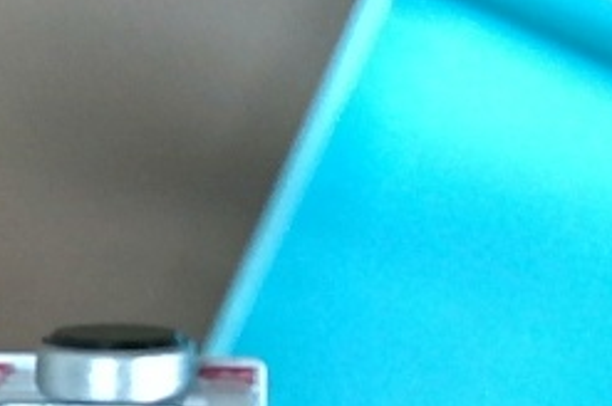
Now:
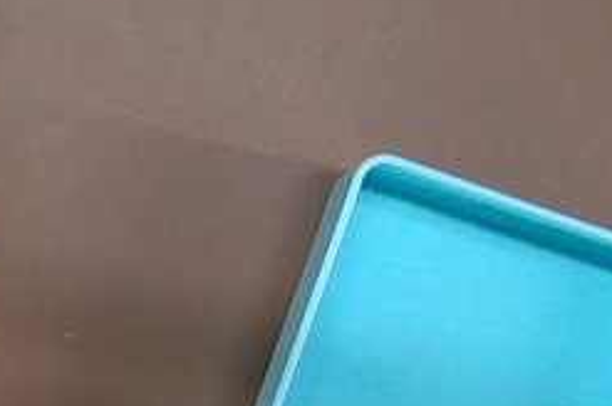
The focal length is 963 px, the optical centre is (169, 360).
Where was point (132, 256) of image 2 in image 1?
[38, 73]
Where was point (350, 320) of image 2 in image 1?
[375, 203]
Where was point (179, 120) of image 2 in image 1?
out of view
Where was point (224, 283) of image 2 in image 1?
[180, 128]
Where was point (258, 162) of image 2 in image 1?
out of view
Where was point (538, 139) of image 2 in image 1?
out of view
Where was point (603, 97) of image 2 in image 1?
out of view
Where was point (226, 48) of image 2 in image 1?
out of view
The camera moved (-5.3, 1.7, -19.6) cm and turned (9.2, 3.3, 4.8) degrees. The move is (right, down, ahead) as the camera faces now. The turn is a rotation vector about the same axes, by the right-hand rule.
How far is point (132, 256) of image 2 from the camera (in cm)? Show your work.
Same point in image 1: (38, 73)
Lens distortion: small
Without the rotation = (38, 73) rotated by (-9.2, -3.3, -4.8) degrees = (-31, 247)
Disparity in x = -31 − 132 = -163 px
Pixels from centre = -31 − 169 = -200 px
Depth = (focal length × move right − pixels from centre × move ahead) / disparity = (963 × (-5.3) − (-200) × (-19.6)) / (-163) = (-5103.9 − 3920) / (-163) = -9023.9 / (-163) = 55.4 cm
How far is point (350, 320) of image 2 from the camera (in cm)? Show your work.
Same point in image 1: (375, 203)
Lens distortion: small
Without the rotation = (375, 203) rotated by (-9.2, -3.3, -4.8) degrees = (308, 346)
Disparity in x = 308 − 350 = -42 px
Pixels from centre = 308 − 169 = 139 px
Depth = (focal length × move right − pixels from centre × move ahead) / disparity = (963 × (-5.3) − 139 × (-19.6)) / (-42) = (-5103.9 − (-2724.4)) / (-42) = -2379.5 / (-42) = 56.7 cm
